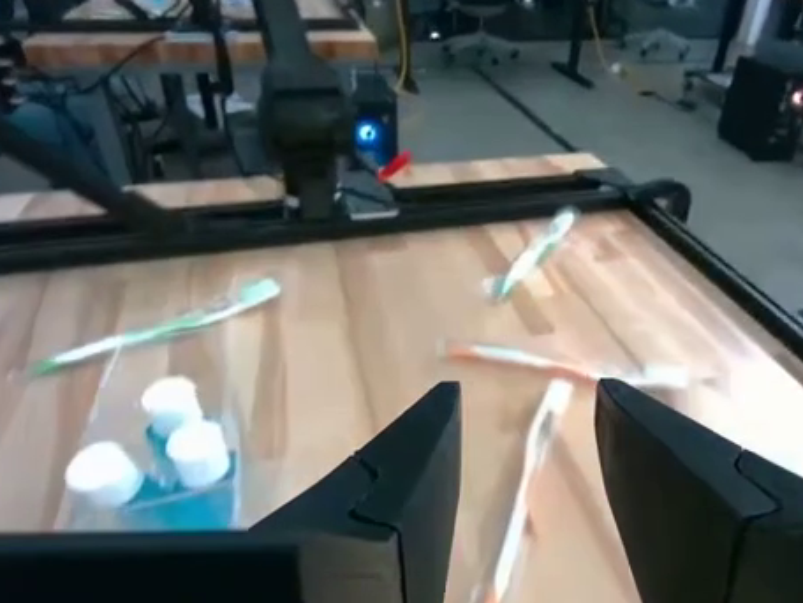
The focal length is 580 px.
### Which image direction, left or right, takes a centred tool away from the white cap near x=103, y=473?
right

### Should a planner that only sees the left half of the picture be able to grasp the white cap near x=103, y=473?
yes

